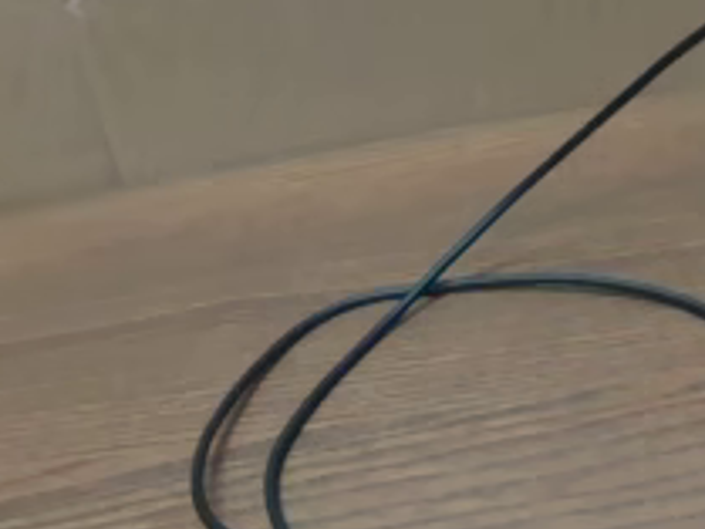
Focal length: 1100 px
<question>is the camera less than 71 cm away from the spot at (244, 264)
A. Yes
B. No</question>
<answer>A.</answer>
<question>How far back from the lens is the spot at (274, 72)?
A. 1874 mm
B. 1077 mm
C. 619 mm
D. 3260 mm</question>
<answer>C.</answer>
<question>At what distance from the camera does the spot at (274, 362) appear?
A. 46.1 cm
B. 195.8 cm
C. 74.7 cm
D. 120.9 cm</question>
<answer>A.</answer>
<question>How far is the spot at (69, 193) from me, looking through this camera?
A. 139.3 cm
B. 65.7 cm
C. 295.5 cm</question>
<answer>B.</answer>
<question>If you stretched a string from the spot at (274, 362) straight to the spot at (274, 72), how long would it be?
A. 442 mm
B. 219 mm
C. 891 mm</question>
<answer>B.</answer>
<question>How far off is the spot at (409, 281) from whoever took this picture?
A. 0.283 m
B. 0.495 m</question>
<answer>B.</answer>
